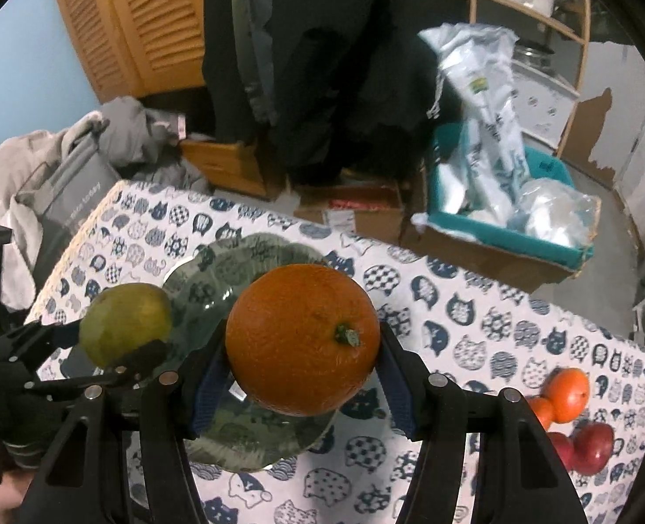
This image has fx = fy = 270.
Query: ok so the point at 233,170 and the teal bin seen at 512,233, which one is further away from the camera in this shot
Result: point at 233,170
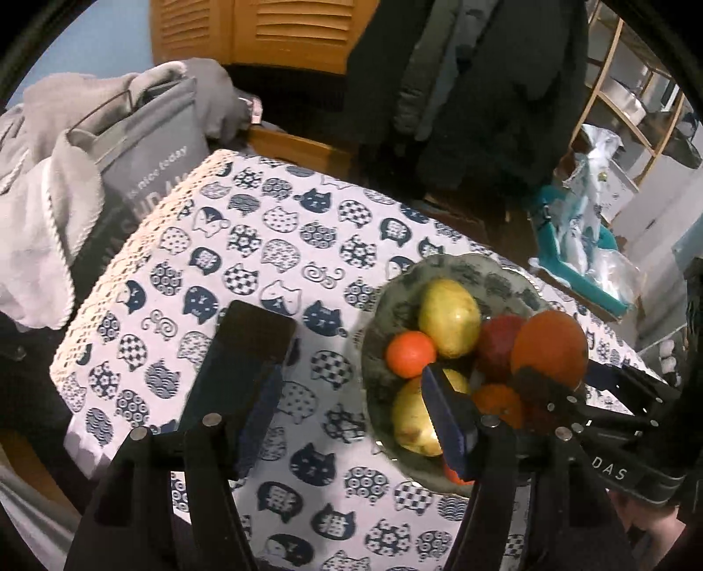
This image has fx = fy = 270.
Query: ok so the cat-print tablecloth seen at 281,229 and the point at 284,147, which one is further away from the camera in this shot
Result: point at 284,147
